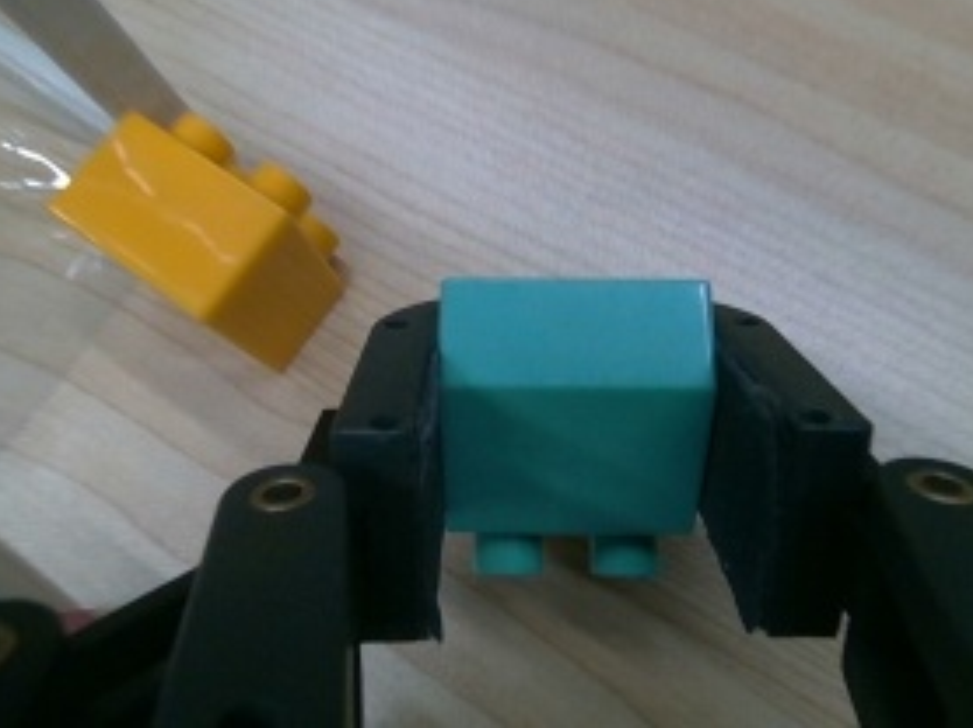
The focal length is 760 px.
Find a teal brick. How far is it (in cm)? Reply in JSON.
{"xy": [572, 411], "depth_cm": 7.7}
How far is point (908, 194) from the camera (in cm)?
13.3
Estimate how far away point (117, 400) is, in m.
0.13
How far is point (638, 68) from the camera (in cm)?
14.4
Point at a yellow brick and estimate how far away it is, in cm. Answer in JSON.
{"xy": [201, 232], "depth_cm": 10.5}
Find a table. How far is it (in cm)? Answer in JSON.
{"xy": [894, 99], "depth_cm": 13.8}
